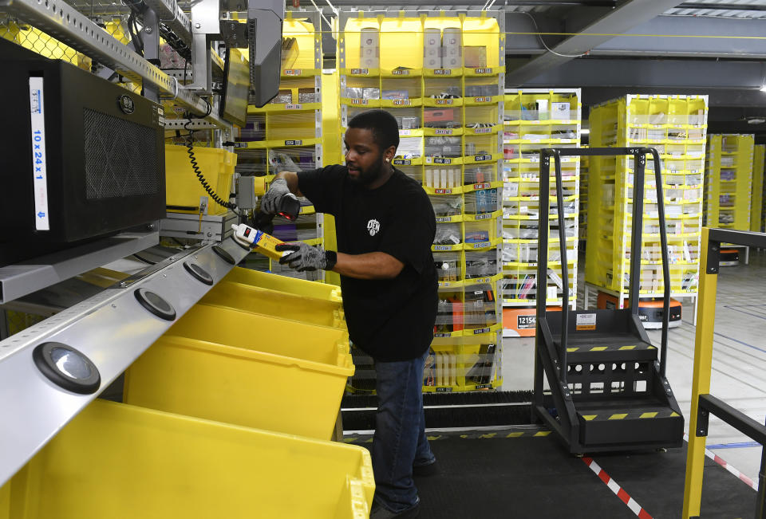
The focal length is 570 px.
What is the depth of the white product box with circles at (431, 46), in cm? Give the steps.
Endpoints: (432, 28), (432, 69)
Actual size ≈ 33.1 cm
Apparent size = 69 - 28 = 41 px
Distance from the camera = focal length * actual size / apparent size = 570 * 33.1 / 41 = 460.2 cm
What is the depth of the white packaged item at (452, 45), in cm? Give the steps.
Endpoints: (451, 27), (451, 68)
Actual size ≈ 33.4 cm
Apparent size = 68 - 27 = 41 px
Distance from the camera = focal length * actual size / apparent size = 570 * 33.4 / 41 = 464.3 cm
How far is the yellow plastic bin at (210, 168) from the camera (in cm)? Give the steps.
Endpoints: (165, 178), (233, 178)
Actual size ≈ 28.5 cm
Apparent size = 233 - 165 = 68 px
Distance from the camera = focal length * actual size / apparent size = 570 * 28.5 / 68 = 238.9 cm
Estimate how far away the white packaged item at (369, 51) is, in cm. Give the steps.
Endpoints: (369, 27), (369, 69)
Actual size ≈ 33.5 cm
Apparent size = 69 - 27 = 42 px
Distance from the camera = focal length * actual size / apparent size = 570 * 33.5 / 42 = 454.6 cm
